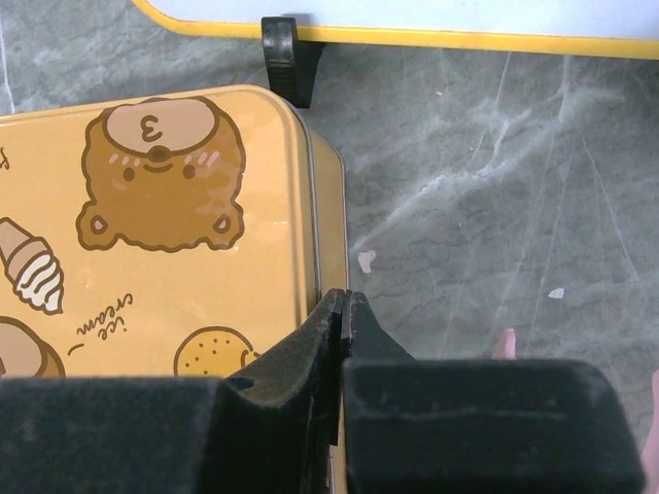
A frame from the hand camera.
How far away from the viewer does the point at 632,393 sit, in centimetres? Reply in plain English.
Somewhere near 15.4 cm.
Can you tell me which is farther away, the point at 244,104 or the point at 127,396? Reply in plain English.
I'd go with the point at 244,104.
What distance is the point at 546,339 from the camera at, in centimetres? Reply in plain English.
16.5 cm, roughly.
